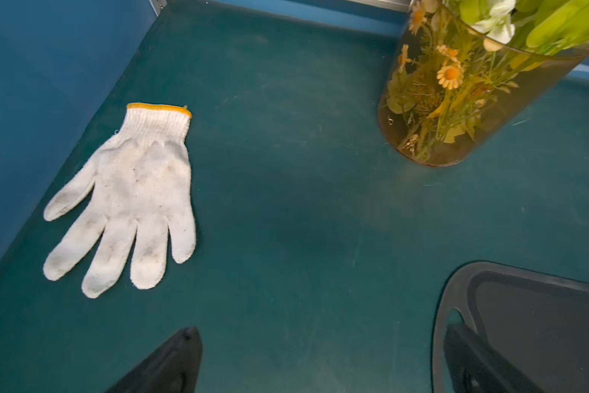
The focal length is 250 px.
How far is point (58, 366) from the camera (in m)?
0.215
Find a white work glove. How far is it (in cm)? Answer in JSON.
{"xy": [136, 171], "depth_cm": 28.2}
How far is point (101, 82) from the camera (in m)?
0.365
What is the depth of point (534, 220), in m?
0.311
